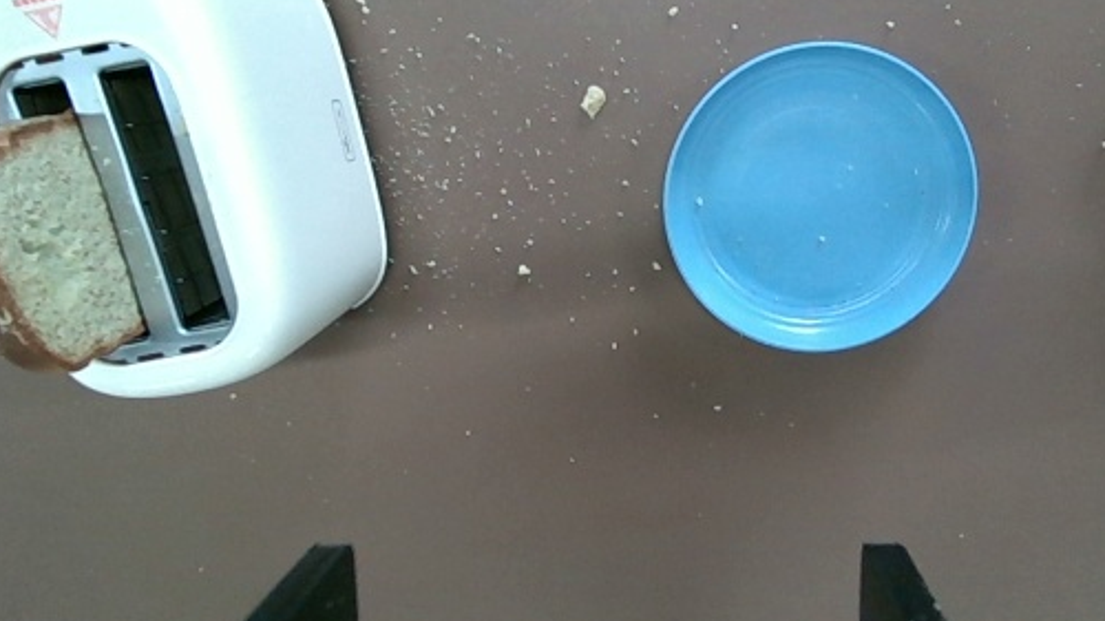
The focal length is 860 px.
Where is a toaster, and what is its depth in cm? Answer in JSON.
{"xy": [195, 58], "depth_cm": 38.9}
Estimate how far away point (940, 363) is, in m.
0.588
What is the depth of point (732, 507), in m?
0.613
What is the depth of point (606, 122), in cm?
55.3
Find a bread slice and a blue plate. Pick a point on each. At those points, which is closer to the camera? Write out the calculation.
Bread slice: at (43, 275), depth ~ 36.1 cm
Blue plate: at (823, 173), depth ~ 55.4 cm
Depths: 36.1 < 55.4
Answer: bread slice
